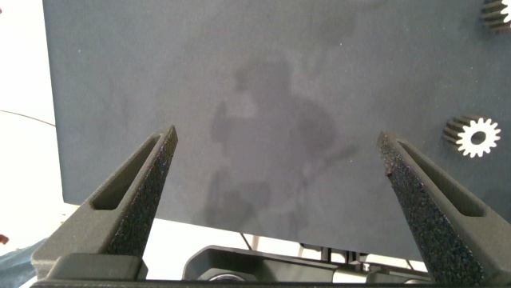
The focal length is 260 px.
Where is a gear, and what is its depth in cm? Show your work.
Pixel: (471, 132)
Endpoints: (467, 154), (475, 116)
Apparent size = √((475 − 467)² + (154 − 116)²) = 39 px
Actual size ≈ 4.1 cm
Depth = focal length × actual size ÷ apparent size = 260 × 4.1 ÷ 39 = 27.3 cm
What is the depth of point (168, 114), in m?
0.31
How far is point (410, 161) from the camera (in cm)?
10.0
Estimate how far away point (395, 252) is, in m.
0.34
